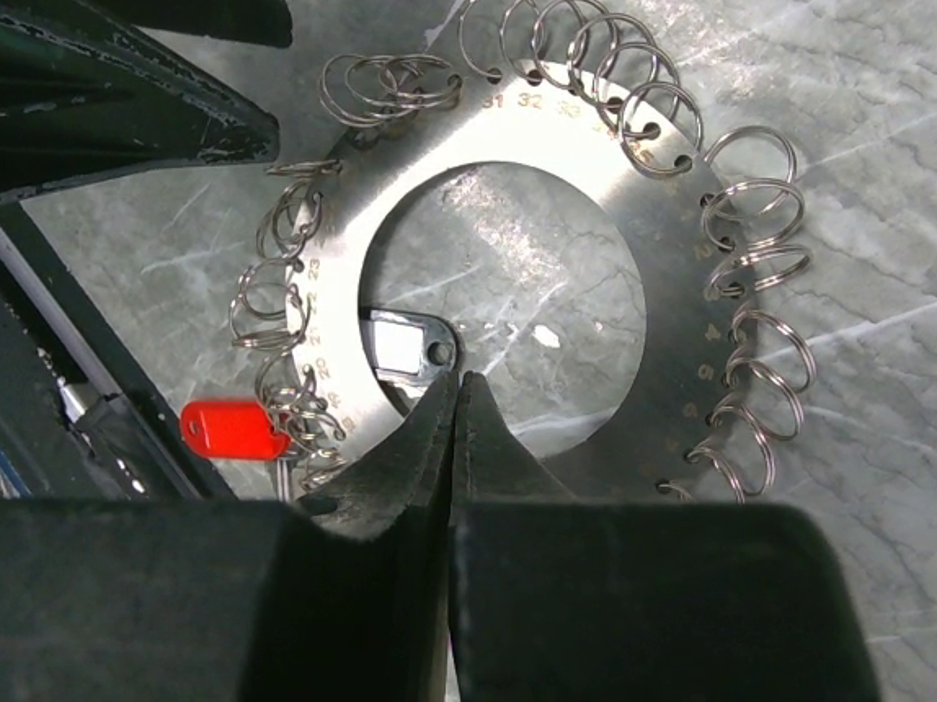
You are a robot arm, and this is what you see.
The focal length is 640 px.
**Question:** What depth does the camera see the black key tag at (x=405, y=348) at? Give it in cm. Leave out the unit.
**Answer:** 19.7

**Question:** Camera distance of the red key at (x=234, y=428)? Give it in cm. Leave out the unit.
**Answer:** 21.8

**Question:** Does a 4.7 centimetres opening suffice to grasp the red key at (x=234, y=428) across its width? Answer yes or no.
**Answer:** Yes

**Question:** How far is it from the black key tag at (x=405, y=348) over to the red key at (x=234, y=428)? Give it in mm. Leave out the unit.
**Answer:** 71

